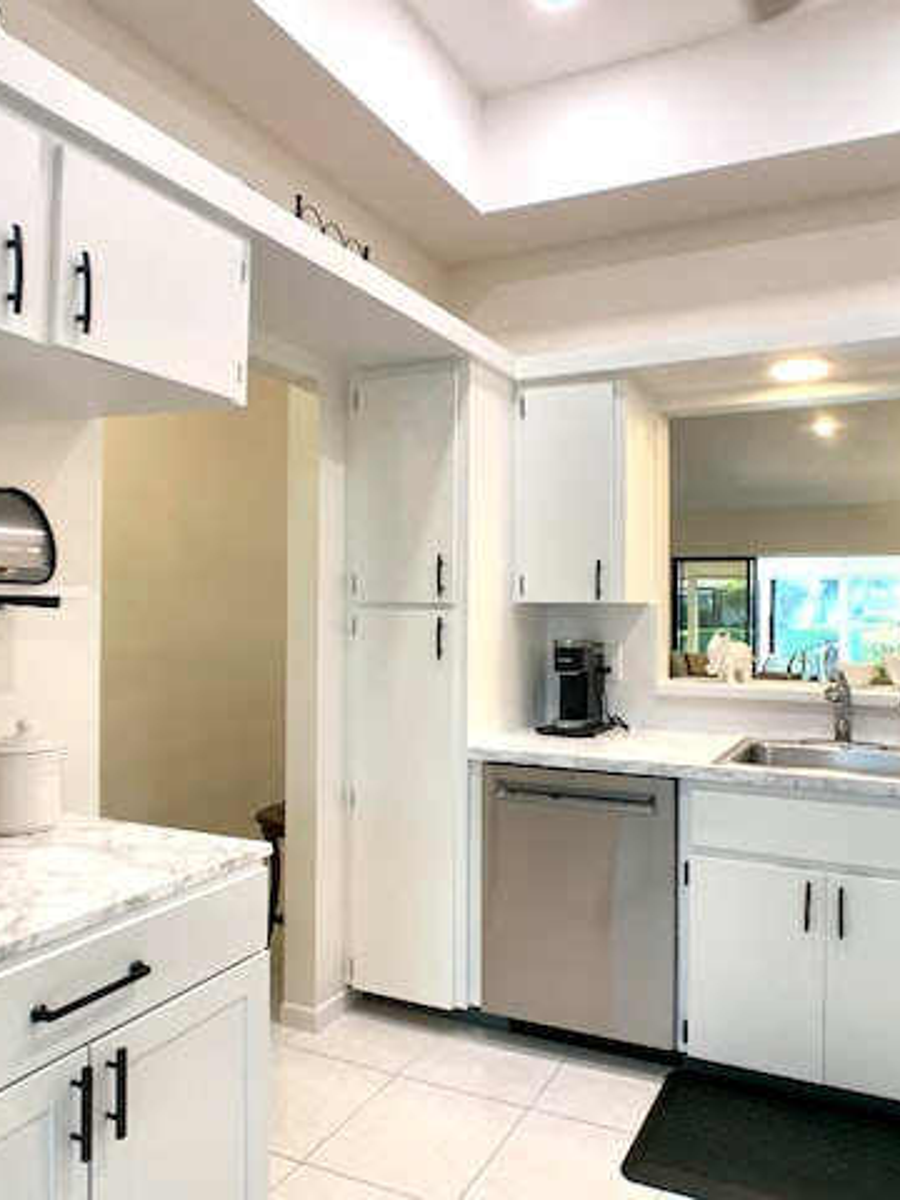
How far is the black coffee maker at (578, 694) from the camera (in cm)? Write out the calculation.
Endpoints: (574, 640), (574, 737)
Physical span: about 34.7 cm
Span in the image = 737 - 640 = 97 px
Focal length: about 820 px
Distance from the camera = focal length * physical span / span in the image = 820 * 34.7 / 97 = 293.3 cm
